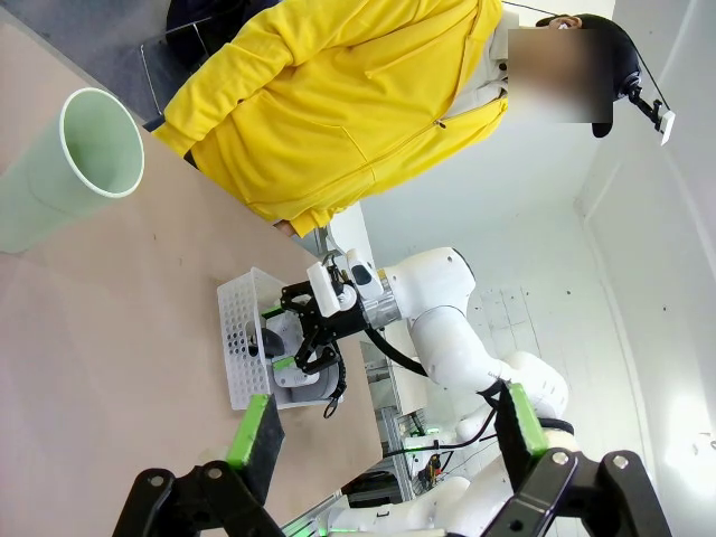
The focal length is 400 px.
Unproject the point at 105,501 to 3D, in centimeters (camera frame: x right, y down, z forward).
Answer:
(-25.2, 20.6, 29.5)

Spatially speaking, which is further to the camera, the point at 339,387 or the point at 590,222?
the point at 590,222

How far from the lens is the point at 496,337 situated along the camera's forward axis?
3.576 metres

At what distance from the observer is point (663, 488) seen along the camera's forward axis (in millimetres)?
2510

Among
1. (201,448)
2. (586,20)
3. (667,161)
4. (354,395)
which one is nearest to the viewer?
(201,448)

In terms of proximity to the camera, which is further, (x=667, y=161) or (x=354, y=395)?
(x=667, y=161)

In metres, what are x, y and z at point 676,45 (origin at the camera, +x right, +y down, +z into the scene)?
(1.712, -1.342, 1.444)

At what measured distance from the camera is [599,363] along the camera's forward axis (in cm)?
321.2

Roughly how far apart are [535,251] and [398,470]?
8.479 feet

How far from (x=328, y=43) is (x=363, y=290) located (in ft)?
1.400

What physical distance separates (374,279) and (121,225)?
35.1 cm

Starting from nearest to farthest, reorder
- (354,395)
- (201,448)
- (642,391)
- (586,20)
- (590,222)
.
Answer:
1. (201,448)
2. (586,20)
3. (354,395)
4. (642,391)
5. (590,222)

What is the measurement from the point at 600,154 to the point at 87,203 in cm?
358.2

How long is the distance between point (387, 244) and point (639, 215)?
2.361m

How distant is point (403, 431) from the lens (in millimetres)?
2263

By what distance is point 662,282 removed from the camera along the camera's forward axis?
2357 mm

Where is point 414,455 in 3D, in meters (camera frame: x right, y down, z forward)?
(0.275, 0.952, 2.154)

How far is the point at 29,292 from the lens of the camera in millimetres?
285

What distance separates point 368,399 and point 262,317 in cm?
64.0

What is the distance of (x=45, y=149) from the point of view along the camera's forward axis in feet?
0.648

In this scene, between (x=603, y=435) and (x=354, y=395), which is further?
(x=603, y=435)

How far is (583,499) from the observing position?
0.084 m

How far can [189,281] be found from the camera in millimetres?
547
